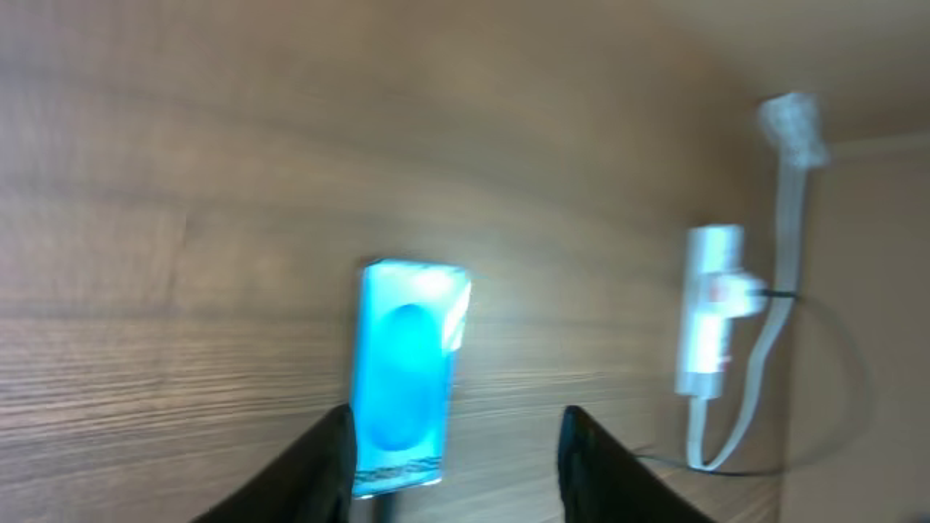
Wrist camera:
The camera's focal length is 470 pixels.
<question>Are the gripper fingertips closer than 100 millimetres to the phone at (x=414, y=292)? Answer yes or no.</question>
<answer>No.</answer>
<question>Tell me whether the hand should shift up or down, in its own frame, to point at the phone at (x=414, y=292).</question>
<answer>Down.</answer>
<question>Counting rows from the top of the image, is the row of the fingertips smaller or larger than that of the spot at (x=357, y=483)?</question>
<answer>Smaller.</answer>
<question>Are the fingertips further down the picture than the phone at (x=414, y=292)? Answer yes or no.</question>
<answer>Yes.</answer>
